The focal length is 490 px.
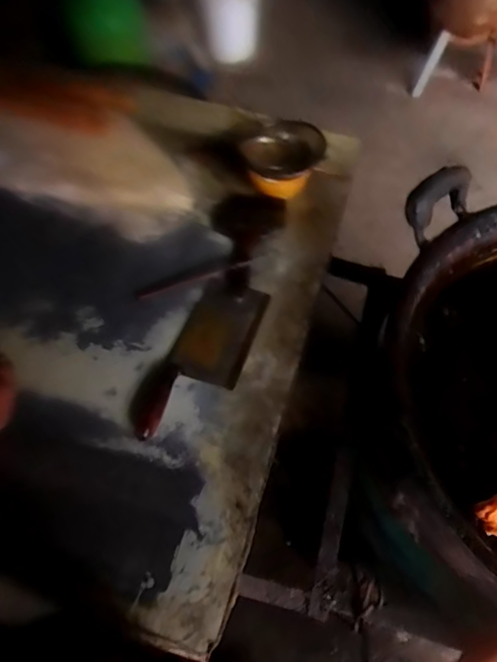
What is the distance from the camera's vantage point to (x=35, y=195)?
37.28 inches

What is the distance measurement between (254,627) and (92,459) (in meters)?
0.831

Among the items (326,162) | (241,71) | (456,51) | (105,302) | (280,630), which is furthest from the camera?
(241,71)

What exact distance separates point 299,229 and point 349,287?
0.272 meters

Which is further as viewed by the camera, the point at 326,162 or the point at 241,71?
the point at 241,71

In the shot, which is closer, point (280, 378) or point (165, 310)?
point (280, 378)

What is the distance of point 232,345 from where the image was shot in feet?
2.415

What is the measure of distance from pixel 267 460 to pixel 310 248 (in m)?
0.381

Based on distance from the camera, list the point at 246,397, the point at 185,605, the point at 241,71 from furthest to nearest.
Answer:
the point at 241,71
the point at 246,397
the point at 185,605

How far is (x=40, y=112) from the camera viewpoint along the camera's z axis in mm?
942

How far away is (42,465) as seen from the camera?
2.160 ft

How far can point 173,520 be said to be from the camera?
626mm

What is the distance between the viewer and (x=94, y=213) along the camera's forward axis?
87.7 cm

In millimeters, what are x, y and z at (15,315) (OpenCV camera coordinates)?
(-384, -26, 801)

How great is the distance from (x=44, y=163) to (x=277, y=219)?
1.521ft

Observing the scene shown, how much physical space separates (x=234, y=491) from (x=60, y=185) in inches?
26.17

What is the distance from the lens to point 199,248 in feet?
2.803

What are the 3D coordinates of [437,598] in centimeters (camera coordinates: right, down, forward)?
(28.1, 39.7, 72.1)

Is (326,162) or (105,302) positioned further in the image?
(326,162)

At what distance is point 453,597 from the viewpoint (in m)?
0.713

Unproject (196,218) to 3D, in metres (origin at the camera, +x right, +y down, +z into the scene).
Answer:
(-0.094, -0.203, 0.873)

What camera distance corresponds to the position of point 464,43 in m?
2.089

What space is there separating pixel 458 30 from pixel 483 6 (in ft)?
0.414
